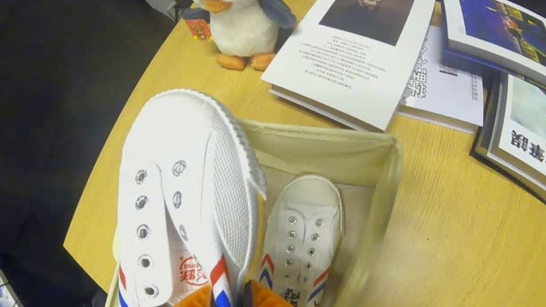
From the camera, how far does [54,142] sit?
2.352 feet

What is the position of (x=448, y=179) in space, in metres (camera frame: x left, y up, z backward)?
(-0.219, -0.032, -0.303)

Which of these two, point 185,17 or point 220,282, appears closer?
point 220,282

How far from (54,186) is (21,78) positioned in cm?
43.7

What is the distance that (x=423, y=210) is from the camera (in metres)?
0.303

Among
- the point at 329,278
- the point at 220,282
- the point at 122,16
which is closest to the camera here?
the point at 220,282

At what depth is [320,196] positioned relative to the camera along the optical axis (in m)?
0.311

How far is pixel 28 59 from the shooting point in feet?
1.828

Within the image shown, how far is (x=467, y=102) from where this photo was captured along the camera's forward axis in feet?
0.971

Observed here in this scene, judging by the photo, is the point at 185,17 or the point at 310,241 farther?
the point at 185,17

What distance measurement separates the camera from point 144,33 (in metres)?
0.888

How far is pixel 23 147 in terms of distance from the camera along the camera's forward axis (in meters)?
0.620

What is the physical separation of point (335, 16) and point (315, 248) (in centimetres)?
35.4

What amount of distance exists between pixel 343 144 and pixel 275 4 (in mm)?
263

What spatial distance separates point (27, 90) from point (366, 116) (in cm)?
88.7

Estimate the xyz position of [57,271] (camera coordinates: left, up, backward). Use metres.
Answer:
(0.811, -0.510, -0.758)

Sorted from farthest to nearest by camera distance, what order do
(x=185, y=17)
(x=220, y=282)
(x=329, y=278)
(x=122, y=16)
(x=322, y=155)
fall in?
1. (x=122, y=16)
2. (x=185, y=17)
3. (x=329, y=278)
4. (x=322, y=155)
5. (x=220, y=282)

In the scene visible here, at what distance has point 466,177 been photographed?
0.295m

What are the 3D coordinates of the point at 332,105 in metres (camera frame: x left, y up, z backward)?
(-0.068, 0.062, -0.313)

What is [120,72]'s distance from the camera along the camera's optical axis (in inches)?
33.98

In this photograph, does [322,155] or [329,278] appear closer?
[322,155]

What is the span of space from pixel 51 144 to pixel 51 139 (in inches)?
0.80

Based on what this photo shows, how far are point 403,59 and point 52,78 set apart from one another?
908mm
